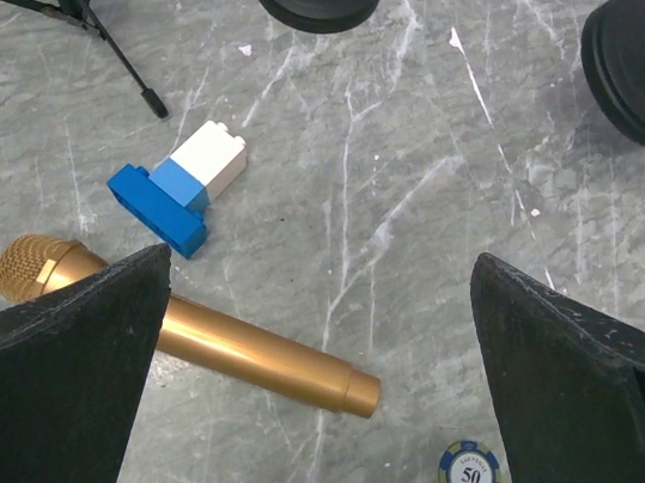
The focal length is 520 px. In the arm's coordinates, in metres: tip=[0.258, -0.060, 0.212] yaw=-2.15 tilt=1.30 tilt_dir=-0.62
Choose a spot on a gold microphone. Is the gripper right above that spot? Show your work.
Gold microphone: at (44, 262)
Going straight down, the gripper lands at: (291, 344)
Offset right in the picture ≈ -0.141 m
Offset up in the picture ≈ 0.037 m
Picture right, in the arm's axes = (cos(yaw), sin(yaw)) = (cos(-2.15), sin(-2.15)) = (-0.547, -0.837)
Picture up, in the arm's axes = (-sin(yaw), cos(yaw)) = (0.837, -0.547)
Move = offset right × picture right + offset up × picture up = -0.141 × (-0.547, -0.837) + 0.037 × (0.837, -0.547) = (0.108, 0.098) m
New position = tip + move = (0.258, -0.060) + (0.108, 0.098) = (0.366, 0.038) m
Distance to move = √(0.108² + 0.098²) = 0.146 m
Lined up (within 0.02 m)? 0.146 ≥ 0.02, so no
